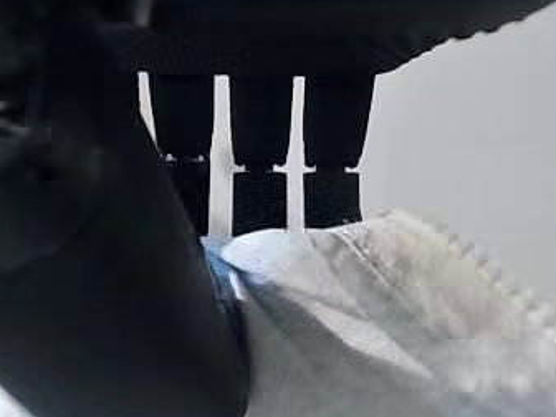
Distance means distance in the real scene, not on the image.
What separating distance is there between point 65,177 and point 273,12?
0.035 m

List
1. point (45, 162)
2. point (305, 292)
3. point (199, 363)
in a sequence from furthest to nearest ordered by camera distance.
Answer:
point (305, 292), point (199, 363), point (45, 162)

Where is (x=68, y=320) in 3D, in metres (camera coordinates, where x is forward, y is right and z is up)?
(0.063, -0.027, -0.015)

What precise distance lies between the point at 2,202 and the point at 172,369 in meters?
0.035

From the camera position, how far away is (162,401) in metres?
0.074

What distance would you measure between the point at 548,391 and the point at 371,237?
0.160ft

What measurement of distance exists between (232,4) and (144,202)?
28 millimetres

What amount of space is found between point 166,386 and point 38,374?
1.8 centimetres

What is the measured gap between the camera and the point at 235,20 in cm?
6.8

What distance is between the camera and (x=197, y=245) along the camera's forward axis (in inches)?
2.98

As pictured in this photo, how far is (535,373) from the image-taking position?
11.2 cm

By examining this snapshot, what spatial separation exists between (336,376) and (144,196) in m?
0.055

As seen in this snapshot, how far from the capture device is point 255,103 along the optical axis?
0.137 m

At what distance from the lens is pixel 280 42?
8.6 cm

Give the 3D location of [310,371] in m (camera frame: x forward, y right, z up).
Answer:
(0.095, 0.006, -0.031)

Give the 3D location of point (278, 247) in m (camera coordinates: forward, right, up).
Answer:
(0.111, 0.000, -0.009)

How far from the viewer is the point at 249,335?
9.7cm

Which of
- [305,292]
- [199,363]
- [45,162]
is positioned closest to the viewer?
[45,162]

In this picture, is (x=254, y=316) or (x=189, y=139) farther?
(x=189, y=139)

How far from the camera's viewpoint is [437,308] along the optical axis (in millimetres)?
117

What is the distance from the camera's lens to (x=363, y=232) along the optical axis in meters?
0.124

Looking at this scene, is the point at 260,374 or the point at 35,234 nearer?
the point at 35,234

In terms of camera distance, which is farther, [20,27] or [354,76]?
[354,76]
